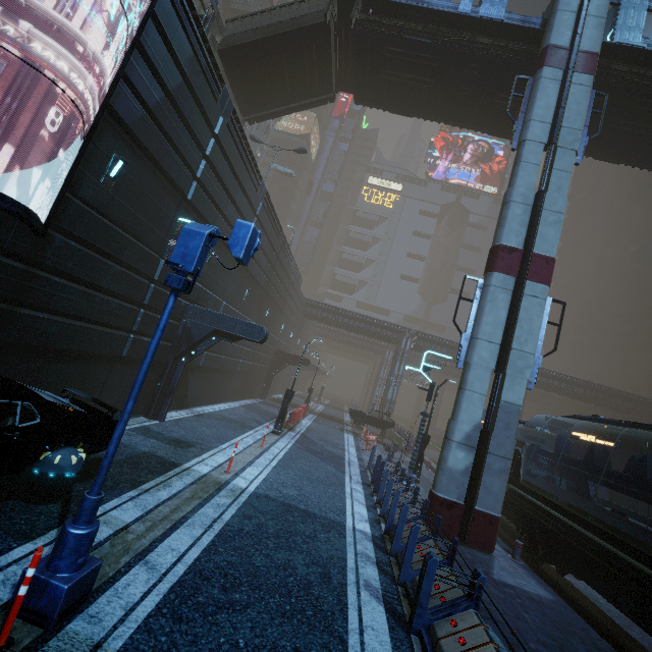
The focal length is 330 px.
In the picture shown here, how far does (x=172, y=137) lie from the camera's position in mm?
10180

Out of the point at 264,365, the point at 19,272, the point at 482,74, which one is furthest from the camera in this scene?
the point at 264,365

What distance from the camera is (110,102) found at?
7855 millimetres

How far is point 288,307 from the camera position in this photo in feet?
106

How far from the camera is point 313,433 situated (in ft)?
70.9

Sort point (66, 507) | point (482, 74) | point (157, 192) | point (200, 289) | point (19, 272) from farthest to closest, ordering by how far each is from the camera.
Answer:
point (482, 74) → point (200, 289) → point (157, 192) → point (19, 272) → point (66, 507)

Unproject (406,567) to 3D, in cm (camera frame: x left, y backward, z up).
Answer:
(-171, -689, -512)

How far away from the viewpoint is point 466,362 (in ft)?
37.7

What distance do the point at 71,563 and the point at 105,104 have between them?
8.72 meters

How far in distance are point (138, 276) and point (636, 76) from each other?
73.5 feet

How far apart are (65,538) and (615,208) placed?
102 meters

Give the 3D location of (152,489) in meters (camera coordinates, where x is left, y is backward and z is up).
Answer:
(4.08, -7.66, -3.84)

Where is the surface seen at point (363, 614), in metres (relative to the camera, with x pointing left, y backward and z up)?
(-0.65, -5.68, -5.03)

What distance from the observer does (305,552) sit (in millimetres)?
7051

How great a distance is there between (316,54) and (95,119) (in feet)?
50.2

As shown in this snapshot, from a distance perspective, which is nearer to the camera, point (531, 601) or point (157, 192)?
point (531, 601)

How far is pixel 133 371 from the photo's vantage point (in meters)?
12.0

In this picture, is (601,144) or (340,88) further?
(340,88)

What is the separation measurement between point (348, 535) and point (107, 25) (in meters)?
13.4

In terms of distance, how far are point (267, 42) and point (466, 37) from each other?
9577 mm

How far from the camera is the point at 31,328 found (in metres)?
7.59

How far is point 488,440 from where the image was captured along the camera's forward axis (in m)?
10.6

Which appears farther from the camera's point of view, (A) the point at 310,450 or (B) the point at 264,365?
(B) the point at 264,365
